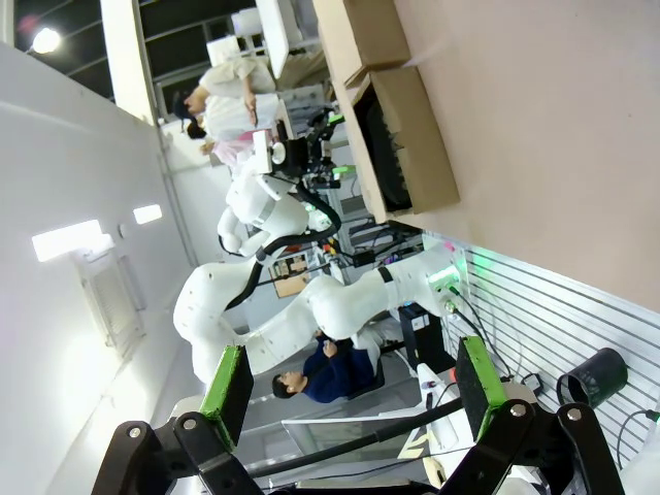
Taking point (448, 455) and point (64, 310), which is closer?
point (448, 455)

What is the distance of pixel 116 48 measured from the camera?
4.37 meters

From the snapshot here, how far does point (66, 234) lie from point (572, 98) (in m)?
2.99

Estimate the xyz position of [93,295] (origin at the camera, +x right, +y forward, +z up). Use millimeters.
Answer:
(-1825, 2491, -300)

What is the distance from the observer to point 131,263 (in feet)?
11.34

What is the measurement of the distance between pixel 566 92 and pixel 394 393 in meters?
4.50

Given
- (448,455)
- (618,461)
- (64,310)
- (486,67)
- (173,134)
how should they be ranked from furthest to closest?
(173,134), (64,310), (448,455), (618,461), (486,67)

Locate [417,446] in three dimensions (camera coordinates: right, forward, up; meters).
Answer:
(0.322, 1.241, -0.699)

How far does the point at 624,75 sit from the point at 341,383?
3088 millimetres

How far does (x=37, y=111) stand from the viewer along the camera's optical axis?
6.855 feet

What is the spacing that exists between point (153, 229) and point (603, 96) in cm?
489.9

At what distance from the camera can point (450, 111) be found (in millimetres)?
519

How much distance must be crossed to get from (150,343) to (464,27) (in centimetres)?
368.3

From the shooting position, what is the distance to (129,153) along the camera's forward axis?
4.13 meters

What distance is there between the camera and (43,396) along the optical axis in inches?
60.98

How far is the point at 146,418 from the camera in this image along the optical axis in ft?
8.80

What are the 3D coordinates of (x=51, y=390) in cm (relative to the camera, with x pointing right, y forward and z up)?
(-160.4, 163.6, -76.9)

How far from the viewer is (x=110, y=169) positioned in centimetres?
346.0

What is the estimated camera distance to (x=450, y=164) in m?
0.59

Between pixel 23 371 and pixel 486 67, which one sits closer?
pixel 486 67

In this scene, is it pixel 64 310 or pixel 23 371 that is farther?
pixel 64 310

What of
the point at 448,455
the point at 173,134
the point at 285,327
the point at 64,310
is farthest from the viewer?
the point at 173,134

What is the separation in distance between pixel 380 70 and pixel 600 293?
0.52 metres
